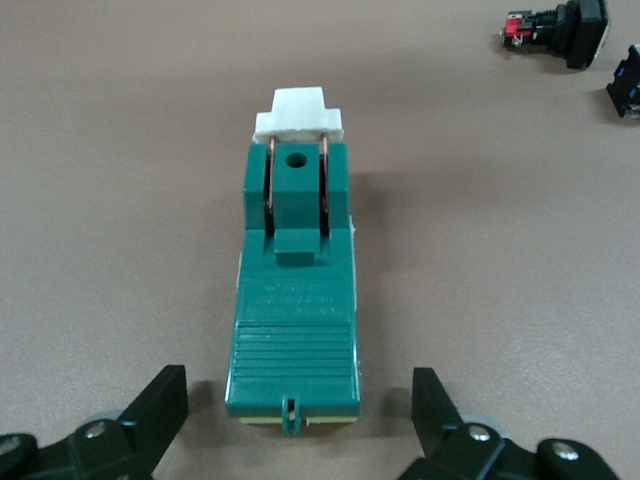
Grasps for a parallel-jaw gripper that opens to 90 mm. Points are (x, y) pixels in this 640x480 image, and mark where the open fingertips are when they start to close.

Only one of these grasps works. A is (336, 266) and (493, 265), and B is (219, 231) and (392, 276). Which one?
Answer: B

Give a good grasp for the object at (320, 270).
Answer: [[222, 255], [376, 252]]

